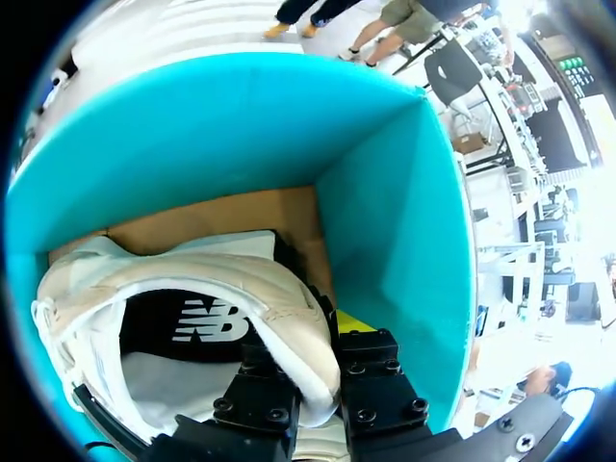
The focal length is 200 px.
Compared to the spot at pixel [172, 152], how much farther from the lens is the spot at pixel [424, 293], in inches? ~0.9 inches.
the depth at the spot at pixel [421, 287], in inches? ~3.5 inches.
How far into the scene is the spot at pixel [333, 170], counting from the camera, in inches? ~5.6 inches.
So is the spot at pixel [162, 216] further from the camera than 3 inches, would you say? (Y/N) Y.
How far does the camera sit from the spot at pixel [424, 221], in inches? ~3.2 inches.
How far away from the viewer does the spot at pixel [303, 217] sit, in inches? ~7.1 inches.
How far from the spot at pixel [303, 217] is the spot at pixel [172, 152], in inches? ~5.0 inches.
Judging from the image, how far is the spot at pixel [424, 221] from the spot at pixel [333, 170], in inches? ~3.3 inches.
